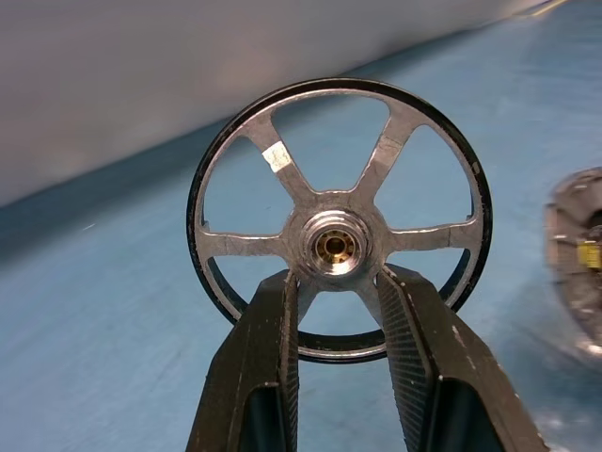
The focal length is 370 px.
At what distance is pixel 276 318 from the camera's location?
74 millimetres

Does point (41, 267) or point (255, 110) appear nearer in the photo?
point (255, 110)

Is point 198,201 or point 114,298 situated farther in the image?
point 114,298

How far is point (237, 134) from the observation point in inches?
3.81

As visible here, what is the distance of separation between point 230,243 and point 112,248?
32.0 centimetres

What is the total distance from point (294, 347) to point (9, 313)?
1.205ft

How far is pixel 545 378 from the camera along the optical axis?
0.195m

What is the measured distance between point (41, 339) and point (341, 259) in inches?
12.28

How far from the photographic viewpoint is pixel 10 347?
0.979 ft

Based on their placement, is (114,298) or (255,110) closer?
(255,110)

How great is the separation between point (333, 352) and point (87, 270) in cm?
32.4

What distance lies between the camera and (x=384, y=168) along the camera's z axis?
97 mm

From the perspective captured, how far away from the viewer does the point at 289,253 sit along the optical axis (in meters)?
0.101

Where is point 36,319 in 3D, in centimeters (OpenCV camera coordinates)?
(-23.0, 7.8, 31.6)

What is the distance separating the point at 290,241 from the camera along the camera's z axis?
10.1 cm

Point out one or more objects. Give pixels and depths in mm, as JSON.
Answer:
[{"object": "spoked rotor", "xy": [338, 247], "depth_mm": 99}]

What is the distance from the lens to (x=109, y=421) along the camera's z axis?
243 millimetres

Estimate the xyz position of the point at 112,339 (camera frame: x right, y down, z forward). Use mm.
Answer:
(-150, 87, 291)
